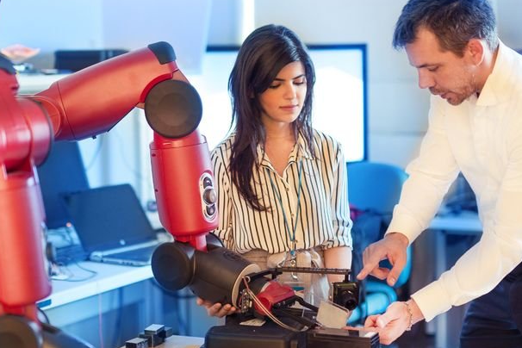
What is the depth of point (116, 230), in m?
3.395
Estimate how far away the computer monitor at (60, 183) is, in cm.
343.0
